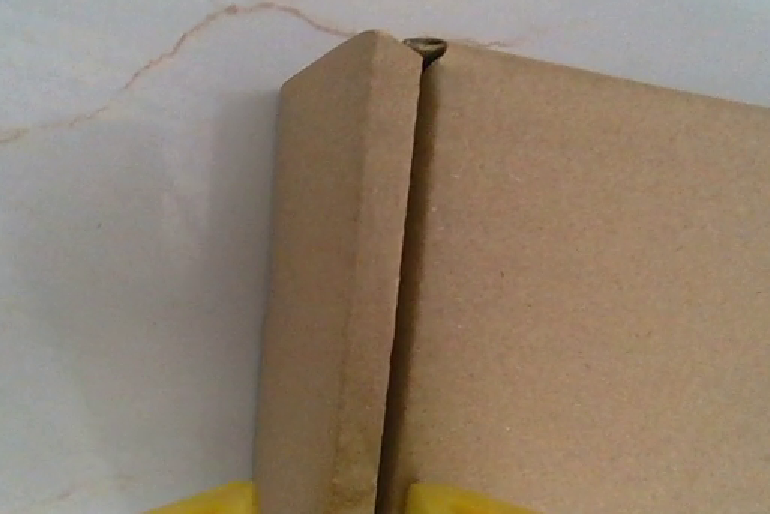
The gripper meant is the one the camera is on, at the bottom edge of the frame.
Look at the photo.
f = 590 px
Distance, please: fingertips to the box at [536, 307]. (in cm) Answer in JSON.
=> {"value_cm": 4.5}
